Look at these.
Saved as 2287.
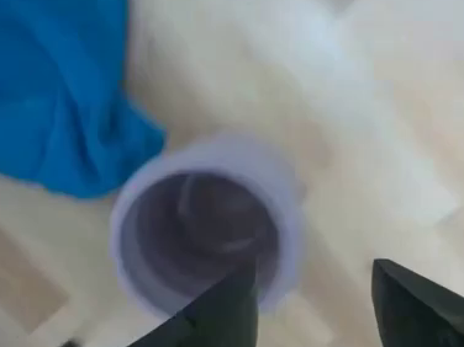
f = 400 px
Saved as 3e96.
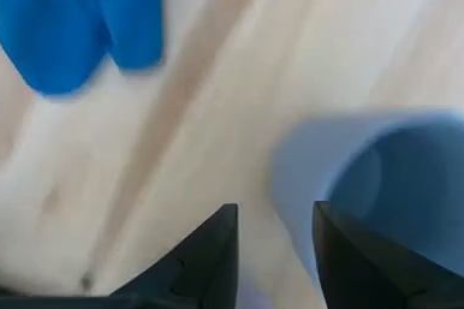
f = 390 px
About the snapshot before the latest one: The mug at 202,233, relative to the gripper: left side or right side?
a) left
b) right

a

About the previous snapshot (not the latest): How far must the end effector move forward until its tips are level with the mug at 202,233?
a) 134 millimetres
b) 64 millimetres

a

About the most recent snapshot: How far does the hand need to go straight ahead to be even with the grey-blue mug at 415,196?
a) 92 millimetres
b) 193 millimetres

a

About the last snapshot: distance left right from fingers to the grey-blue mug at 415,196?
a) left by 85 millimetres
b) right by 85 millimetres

b

